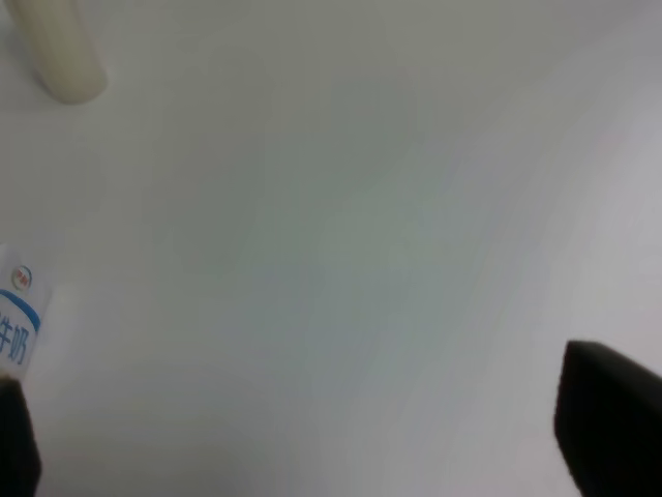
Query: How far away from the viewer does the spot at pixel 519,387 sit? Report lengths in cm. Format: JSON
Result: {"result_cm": 38.9}
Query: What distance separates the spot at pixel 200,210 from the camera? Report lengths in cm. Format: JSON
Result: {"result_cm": 47.9}
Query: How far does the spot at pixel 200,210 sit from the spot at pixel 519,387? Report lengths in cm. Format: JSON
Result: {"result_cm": 26.0}
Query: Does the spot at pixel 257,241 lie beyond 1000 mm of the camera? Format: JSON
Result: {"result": false}
